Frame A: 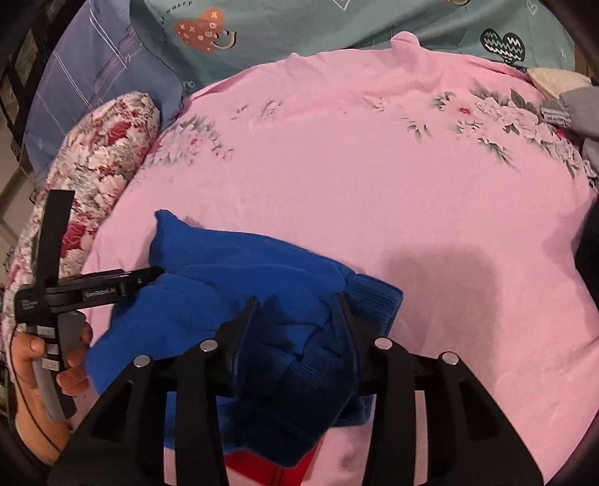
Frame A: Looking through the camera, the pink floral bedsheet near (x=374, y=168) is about 21.6 cm away.
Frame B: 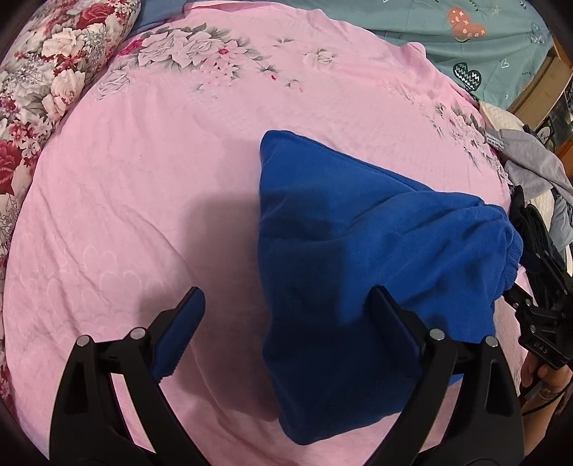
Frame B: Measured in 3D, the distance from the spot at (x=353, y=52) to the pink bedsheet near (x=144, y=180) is 40.6 cm.
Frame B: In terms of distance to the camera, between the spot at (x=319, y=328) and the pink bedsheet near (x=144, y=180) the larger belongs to the pink bedsheet near (x=144, y=180).
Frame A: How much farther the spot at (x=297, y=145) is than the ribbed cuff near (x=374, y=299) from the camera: 15.9 cm.
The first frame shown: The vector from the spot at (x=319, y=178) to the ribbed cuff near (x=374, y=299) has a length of 15.3 cm.
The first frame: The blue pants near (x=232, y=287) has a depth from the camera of 14.6 cm.
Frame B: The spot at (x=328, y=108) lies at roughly 23.4 cm from the camera.
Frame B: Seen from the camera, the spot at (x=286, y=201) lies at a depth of 13.0 cm.
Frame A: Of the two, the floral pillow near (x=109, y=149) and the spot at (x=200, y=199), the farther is the floral pillow near (x=109, y=149).
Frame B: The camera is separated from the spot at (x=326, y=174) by 14.0 cm.
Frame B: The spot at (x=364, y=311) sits 9.5 cm from the camera.
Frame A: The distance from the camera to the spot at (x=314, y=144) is 26.4 cm.
